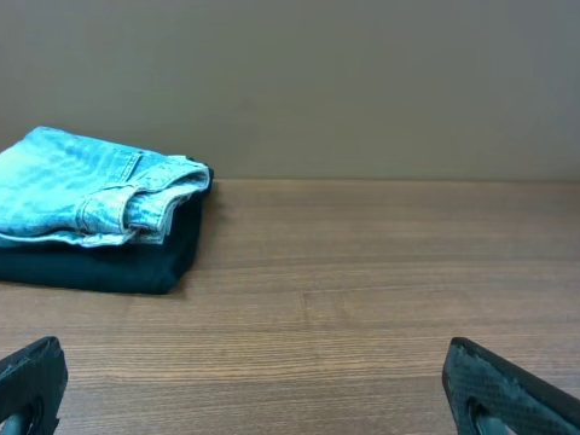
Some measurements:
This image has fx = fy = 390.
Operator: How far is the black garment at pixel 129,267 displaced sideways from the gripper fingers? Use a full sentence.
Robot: The horizontal offset in the image from the tool tip to the black garment at pixel 129,267 is 12.3 cm left.
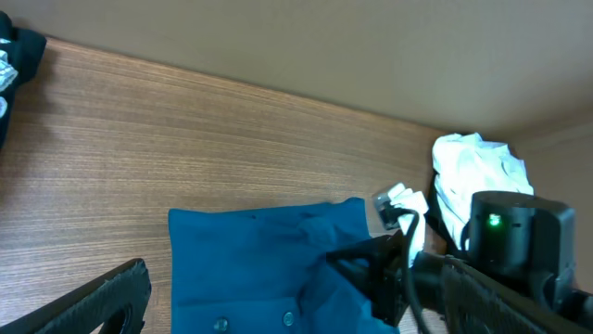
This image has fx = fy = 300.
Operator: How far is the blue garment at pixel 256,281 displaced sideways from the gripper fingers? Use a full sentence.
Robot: The horizontal offset in the image from the tool tip to the blue garment at pixel 256,281 is 4.7 cm left.
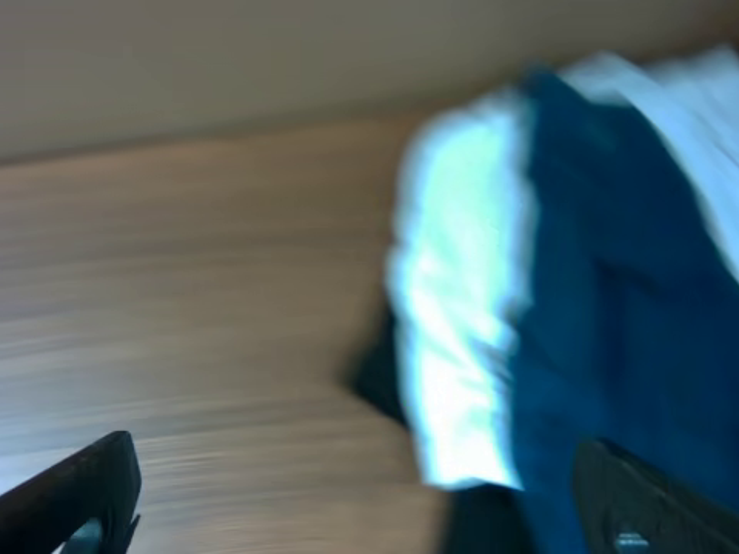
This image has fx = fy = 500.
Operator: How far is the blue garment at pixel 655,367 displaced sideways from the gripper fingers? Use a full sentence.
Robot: The horizontal offset in the image from the tool tip to the blue garment at pixel 655,367 is 16.5 cm right.
